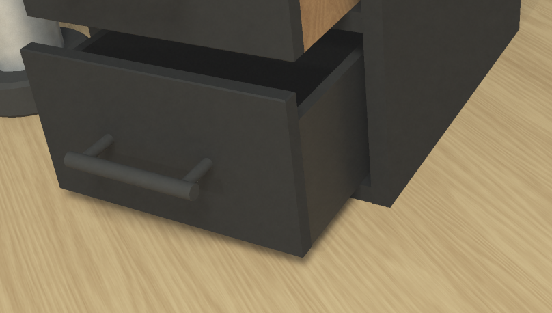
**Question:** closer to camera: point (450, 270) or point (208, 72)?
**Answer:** Point (450, 270).

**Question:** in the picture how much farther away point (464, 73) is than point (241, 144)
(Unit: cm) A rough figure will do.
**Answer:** 18 cm.

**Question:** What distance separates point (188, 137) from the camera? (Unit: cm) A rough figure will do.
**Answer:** 57 cm.

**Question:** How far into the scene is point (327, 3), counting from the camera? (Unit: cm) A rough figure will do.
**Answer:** 53 cm.

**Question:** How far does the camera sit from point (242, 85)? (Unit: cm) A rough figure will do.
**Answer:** 53 cm.

